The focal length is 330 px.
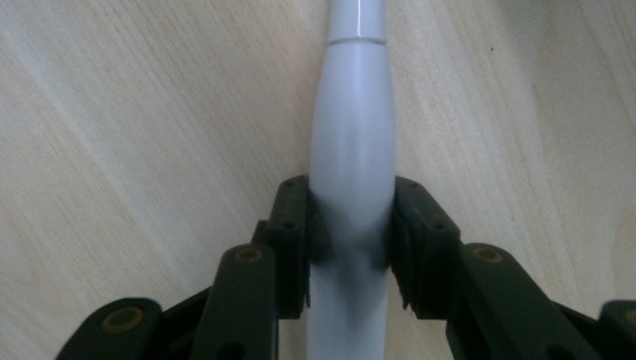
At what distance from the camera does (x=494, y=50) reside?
0.327 ft

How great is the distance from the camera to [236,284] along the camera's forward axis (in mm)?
59

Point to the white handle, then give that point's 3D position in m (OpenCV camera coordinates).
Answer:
[353,150], at (0.008, -0.007, 0.077)

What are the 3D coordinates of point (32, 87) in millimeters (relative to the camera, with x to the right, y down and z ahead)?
(-91, -29, 104)

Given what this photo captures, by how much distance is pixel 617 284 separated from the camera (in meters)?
0.119

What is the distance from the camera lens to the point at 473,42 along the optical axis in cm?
9.9

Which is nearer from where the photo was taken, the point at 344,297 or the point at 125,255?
the point at 344,297

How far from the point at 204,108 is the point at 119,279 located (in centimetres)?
7.2

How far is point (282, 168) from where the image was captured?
109 millimetres

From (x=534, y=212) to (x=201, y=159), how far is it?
0.378ft

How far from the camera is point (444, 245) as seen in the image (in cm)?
6.8

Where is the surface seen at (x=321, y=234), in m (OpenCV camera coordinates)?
(0.001, 0.014, 0.083)

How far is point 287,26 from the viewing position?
0.324 feet

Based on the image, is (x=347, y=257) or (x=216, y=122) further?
(x=216, y=122)

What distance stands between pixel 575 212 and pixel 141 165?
0.149 metres

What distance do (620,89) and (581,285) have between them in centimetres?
7.0

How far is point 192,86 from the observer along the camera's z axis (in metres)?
0.103
